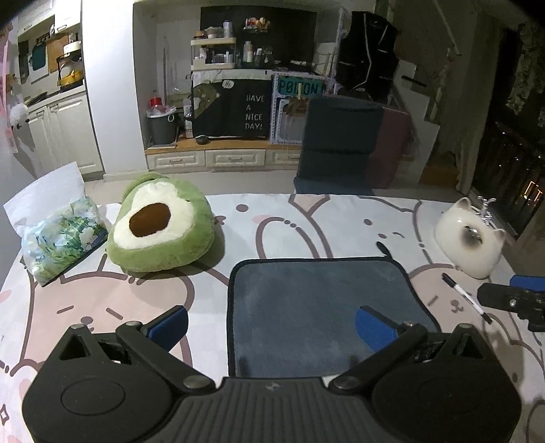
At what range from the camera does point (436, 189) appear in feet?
7.485

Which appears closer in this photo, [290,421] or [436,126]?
[290,421]

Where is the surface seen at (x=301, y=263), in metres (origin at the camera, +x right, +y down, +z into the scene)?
(0.048, 0.022, 0.406)

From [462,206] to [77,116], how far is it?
2.432 m

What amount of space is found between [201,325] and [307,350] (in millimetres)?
143

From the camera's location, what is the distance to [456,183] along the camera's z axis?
7.604 feet

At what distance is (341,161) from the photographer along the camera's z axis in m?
1.159

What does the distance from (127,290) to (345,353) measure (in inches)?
12.88

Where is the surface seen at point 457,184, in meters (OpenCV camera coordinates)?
(2.147, -0.745, 2.296)

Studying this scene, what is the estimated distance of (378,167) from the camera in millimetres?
1897

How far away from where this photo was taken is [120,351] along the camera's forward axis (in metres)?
0.082

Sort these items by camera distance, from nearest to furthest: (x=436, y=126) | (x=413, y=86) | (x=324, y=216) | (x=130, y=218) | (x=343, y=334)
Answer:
(x=343, y=334) → (x=130, y=218) → (x=324, y=216) → (x=413, y=86) → (x=436, y=126)

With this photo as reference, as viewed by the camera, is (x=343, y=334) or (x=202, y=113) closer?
(x=343, y=334)

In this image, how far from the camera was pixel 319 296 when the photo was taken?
1.180ft

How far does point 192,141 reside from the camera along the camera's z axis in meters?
1.899

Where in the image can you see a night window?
(511,153)

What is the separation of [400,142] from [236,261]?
194.5 cm

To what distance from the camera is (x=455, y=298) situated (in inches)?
15.01
